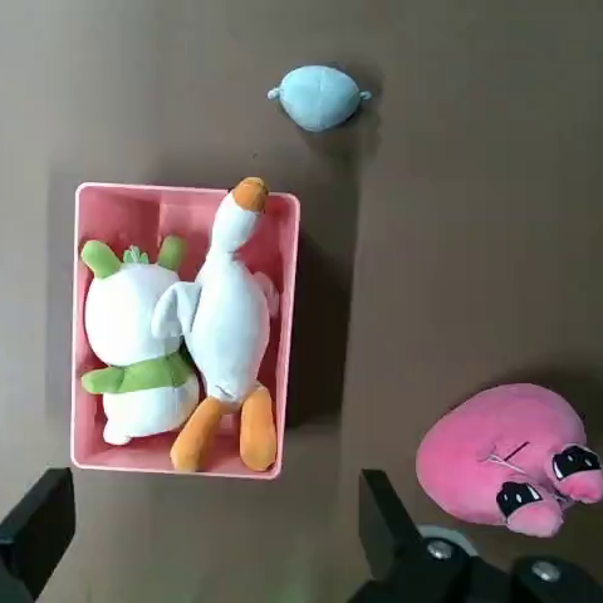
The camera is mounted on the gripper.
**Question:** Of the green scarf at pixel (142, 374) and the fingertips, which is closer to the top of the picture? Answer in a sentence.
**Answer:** The green scarf at pixel (142, 374) is closer to the top edge than the fingertips.

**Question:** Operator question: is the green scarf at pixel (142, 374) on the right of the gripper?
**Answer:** Nope.

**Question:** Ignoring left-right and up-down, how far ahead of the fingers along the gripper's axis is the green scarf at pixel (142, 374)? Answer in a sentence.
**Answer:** The forward offset of the green scarf at pixel (142, 374) from the gripper's fingertips along the approach axis is 0.378 m.

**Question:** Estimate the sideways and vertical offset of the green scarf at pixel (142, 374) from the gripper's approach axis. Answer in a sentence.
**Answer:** In the gripper frame, pointing the fingers straight at the green scarf at pixel (142, 374) calls for a shift of 0.108 m left and 0.069 m down.

